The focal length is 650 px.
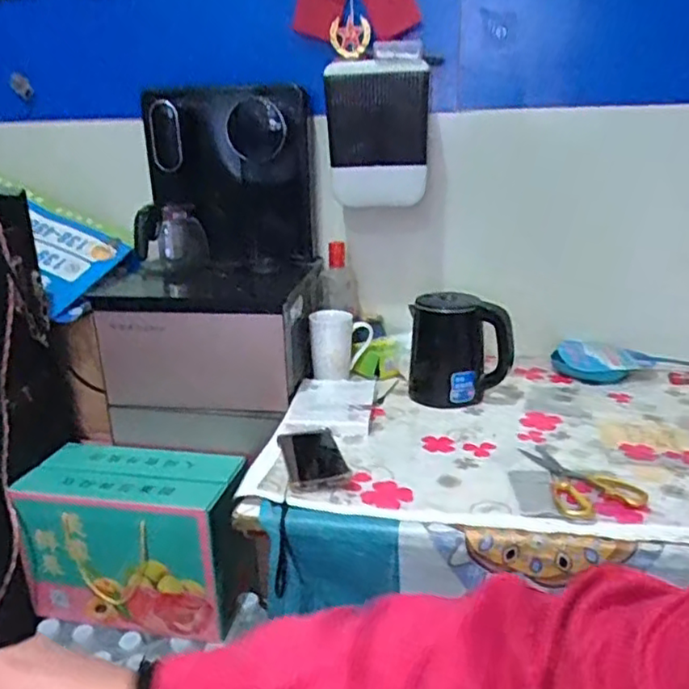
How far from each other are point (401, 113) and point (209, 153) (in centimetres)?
33.3

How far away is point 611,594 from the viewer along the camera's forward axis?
1.094ft

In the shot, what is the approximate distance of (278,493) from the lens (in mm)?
802

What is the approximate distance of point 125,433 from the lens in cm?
109.2

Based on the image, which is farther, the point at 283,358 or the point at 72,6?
the point at 72,6

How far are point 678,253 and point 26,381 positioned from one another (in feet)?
3.83

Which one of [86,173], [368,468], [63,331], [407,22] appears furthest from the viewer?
[86,173]

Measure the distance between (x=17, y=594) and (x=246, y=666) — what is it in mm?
808

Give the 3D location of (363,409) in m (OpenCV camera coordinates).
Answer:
(0.029, 0.101, 1.002)

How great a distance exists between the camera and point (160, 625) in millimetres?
996

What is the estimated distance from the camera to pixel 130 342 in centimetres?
102.2

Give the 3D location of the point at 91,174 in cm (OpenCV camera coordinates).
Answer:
(-47.0, -31.7, 121.7)

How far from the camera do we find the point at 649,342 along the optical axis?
144.7cm

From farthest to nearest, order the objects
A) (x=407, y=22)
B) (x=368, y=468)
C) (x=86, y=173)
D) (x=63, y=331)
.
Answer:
(x=86, y=173), (x=63, y=331), (x=407, y=22), (x=368, y=468)

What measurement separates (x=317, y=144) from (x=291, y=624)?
92.0 cm

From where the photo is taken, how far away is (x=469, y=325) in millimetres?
1032

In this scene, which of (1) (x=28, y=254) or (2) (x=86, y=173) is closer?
(1) (x=28, y=254)

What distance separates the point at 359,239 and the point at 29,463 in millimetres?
685

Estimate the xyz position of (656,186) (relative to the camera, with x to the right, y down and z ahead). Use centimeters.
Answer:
(51.1, -25.8, 106.0)

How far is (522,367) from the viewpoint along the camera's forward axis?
49.62 inches

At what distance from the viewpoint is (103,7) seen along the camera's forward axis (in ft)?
3.80

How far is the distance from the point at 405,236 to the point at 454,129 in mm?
224

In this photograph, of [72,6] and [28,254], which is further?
[72,6]
